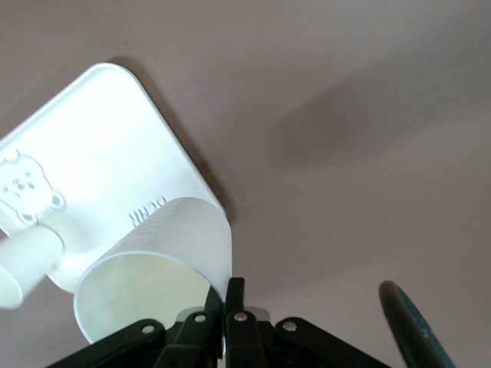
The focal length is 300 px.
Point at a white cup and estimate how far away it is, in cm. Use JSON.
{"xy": [159, 272], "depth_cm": 19.5}
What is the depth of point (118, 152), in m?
0.329
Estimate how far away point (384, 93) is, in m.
0.257
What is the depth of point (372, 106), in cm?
26.4
